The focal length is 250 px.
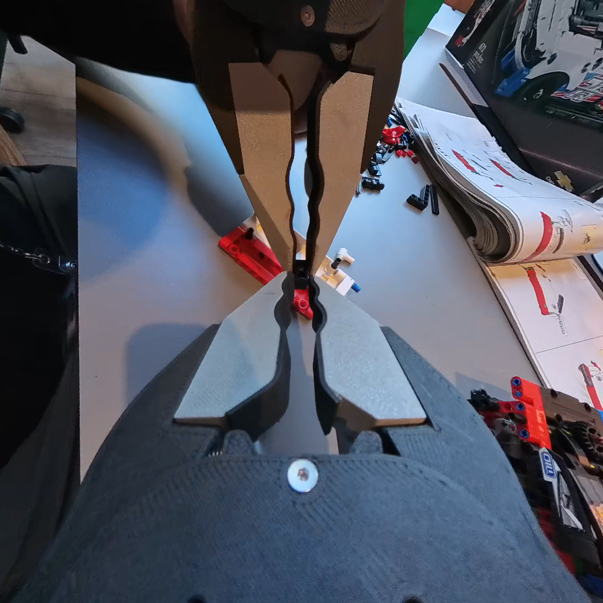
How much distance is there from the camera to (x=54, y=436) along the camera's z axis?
17.8 centimetres

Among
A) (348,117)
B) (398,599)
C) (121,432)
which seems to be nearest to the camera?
(398,599)

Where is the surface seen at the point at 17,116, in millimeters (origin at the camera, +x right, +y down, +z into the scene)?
(-949, -619, 845)

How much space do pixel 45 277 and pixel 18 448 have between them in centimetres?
11.5

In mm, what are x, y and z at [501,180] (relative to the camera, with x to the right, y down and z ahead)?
(245, -149, 311)

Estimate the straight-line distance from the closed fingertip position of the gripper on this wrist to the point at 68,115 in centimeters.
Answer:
137.6

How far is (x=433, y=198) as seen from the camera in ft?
1.00

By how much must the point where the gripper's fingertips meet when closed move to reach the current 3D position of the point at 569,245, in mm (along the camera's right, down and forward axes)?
(301, -49, 131)

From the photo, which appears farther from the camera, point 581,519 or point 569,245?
point 569,245

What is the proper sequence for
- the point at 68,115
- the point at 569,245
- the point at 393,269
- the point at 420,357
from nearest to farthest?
1. the point at 420,357
2. the point at 393,269
3. the point at 569,245
4. the point at 68,115

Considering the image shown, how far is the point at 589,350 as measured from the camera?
0.28 metres

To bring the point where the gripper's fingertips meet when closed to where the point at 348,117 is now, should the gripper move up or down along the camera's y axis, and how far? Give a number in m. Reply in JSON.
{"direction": "up", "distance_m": 0.074}

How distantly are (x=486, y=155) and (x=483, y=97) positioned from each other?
0.24 meters

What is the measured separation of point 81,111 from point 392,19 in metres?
0.23

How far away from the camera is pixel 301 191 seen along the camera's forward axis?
0.793 feet

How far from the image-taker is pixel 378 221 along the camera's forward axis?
26.1cm

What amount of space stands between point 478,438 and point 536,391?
16.2cm

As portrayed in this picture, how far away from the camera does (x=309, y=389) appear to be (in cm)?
16.9

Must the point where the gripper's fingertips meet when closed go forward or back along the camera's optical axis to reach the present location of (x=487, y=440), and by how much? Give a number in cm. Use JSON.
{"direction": "back", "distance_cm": 9.3}

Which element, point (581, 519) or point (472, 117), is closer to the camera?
point (581, 519)

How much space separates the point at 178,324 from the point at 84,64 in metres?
0.25

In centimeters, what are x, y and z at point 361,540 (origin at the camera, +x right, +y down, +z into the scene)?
(1.0, 3.9, 4.2)

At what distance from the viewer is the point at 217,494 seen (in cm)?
4.7

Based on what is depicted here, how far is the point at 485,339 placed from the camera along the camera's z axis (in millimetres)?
243

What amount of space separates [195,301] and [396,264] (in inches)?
7.18

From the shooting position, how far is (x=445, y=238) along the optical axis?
28.6 cm

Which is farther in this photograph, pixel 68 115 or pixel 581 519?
pixel 68 115
